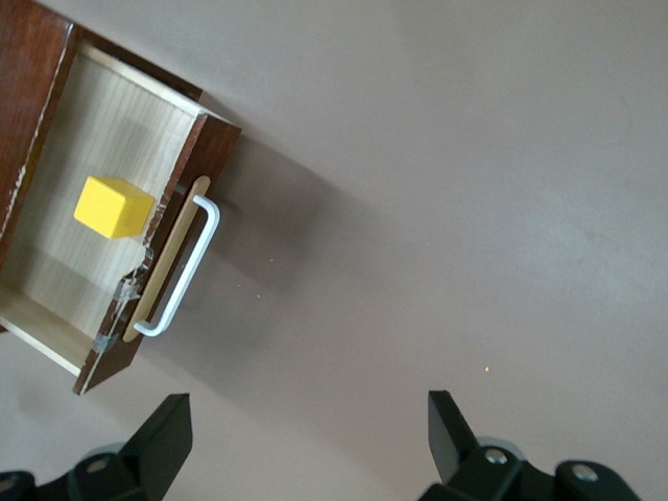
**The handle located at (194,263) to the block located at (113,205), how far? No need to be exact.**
I'd say 10cm.

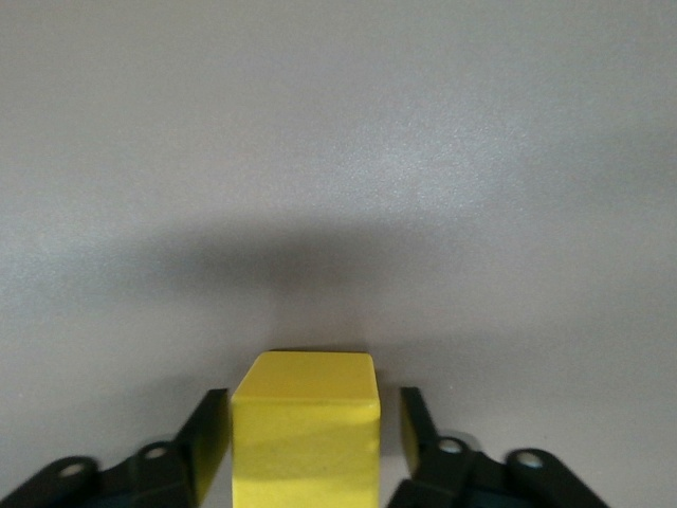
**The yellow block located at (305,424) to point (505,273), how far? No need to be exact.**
I'd say 10cm.

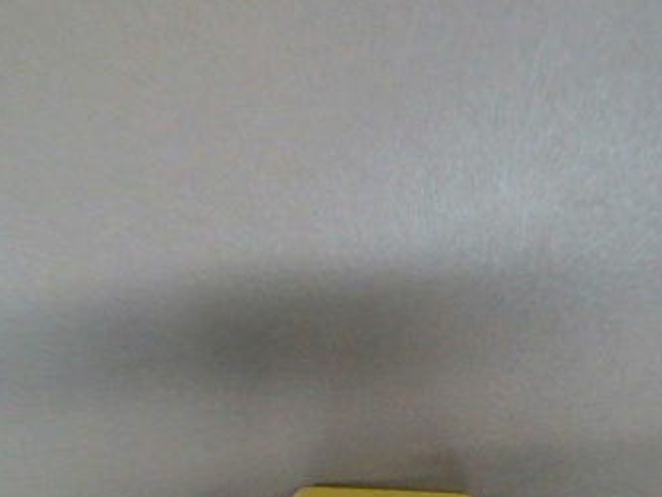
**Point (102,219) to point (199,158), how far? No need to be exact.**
I'd say 3cm.

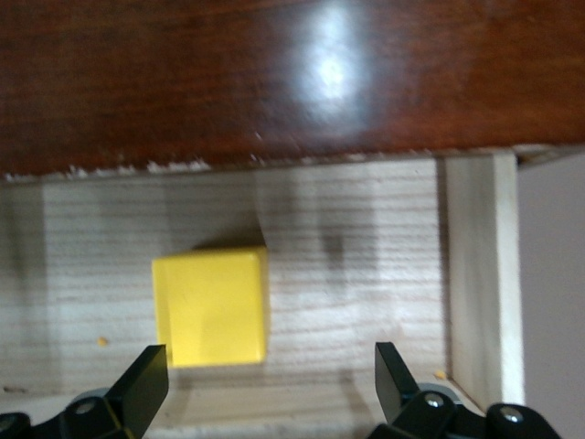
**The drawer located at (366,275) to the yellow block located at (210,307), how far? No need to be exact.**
I'd say 9cm.

